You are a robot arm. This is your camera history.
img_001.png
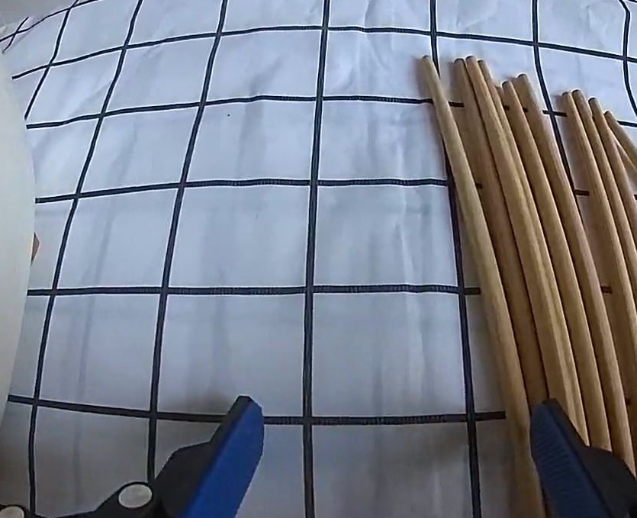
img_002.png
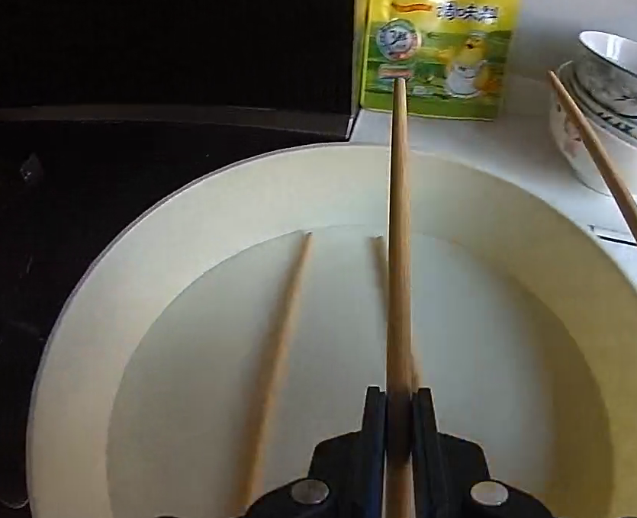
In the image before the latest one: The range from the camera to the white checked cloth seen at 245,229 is 0.153m.
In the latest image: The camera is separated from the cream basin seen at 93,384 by 0.211m.
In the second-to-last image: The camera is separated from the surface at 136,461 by 0.124m.
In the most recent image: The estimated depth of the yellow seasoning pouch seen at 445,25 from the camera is 0.348m.
